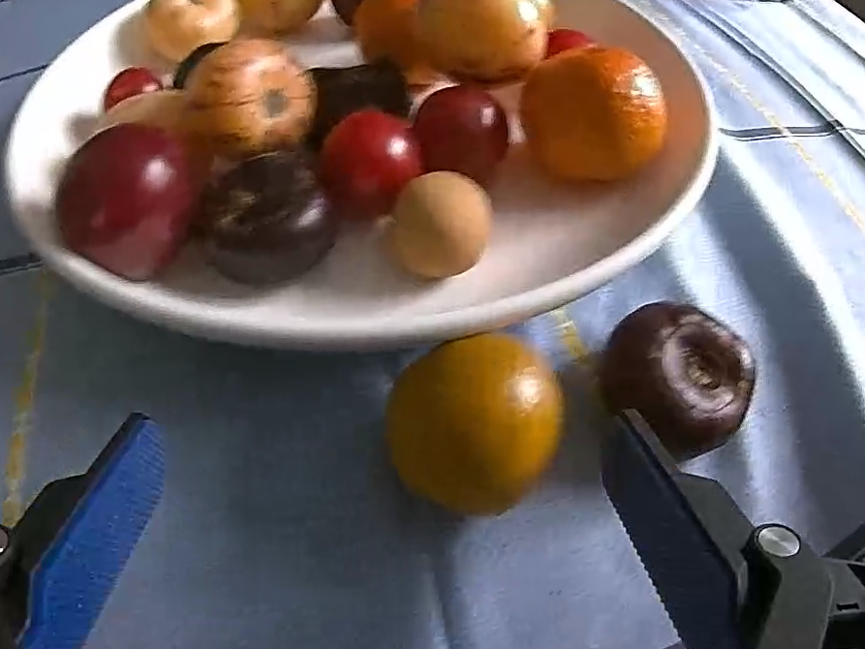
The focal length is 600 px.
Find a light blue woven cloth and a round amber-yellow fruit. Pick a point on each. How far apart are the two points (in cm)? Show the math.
Light blue woven cloth: at (287, 613), depth ≈ 11.1 cm
Round amber-yellow fruit: at (472, 422), depth ≈ 11.6 cm
Offset in the image plane ≈ 5.8 cm
Depth offset = 11.6 − 11.1 = 0.5 cm
Straight-line distance = √(offset in the image plane² + depth offset²) = √(5.8² + 0.5²) = 5.8 cm
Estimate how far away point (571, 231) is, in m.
0.17
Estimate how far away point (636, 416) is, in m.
0.10
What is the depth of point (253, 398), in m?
0.15
